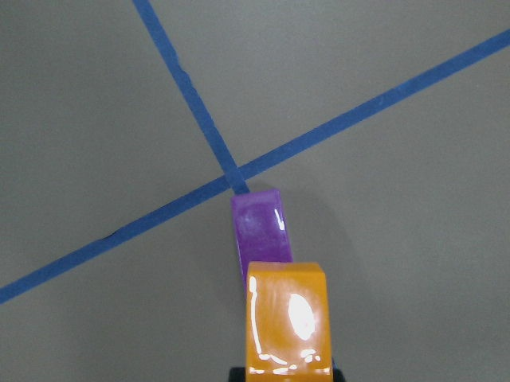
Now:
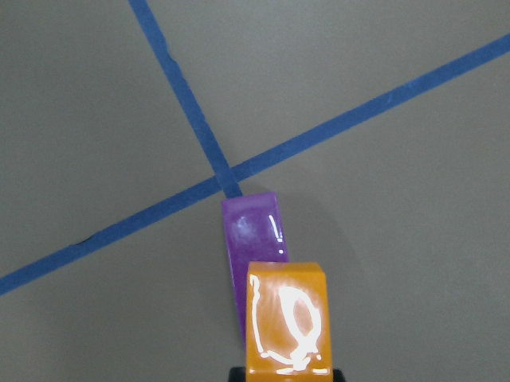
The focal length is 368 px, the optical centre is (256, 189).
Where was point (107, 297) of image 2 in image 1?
[131, 285]
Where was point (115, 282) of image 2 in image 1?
[137, 272]
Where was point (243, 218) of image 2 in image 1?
[250, 213]
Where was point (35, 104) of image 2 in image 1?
[60, 114]
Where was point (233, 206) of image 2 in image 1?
[241, 202]
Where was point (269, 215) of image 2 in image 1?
[274, 209]
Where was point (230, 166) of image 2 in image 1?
[238, 166]
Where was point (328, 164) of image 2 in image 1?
[327, 162]
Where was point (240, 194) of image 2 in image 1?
[247, 191]
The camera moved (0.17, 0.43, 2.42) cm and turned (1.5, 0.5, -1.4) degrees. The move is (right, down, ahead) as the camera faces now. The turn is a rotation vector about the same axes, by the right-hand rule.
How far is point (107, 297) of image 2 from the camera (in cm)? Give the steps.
In image 1: (131, 285)
Lens distortion: small
Corrected for the turn = (131, 285) rotated by (-1.5, -0.5, 1.4) degrees = (124, 293)
Shift in x = 124 - 107 = 17 px
Pixels from centre = 124 - 256 = -132 px
Depth = (focal length * move right - pixels from centre * move ahead) / shift = (368 * 0.17 - (-132) * 2.42) / 17 = (62.56 - (-319.44)) / 17 = 382 / 17 = 22.5 cm
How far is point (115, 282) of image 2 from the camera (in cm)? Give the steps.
In image 1: (137, 272)
Lens distortion: small
Corrected for the turn = (137, 272) rotated by (-1.5, -0.5, 1.4) degrees = (131, 279)
Shift in x = 131 - 115 = 16 px
Pixels from centre = 131 - 256 = -125 px
Depth = (focal length * move right - pixels from centre * move ahead) / shift = (368 * 0.17 - (-125) * 2.42) / 16 = (62.56 - (-302.5)) / 16 = 365.06 / 16 = 22.8 cm
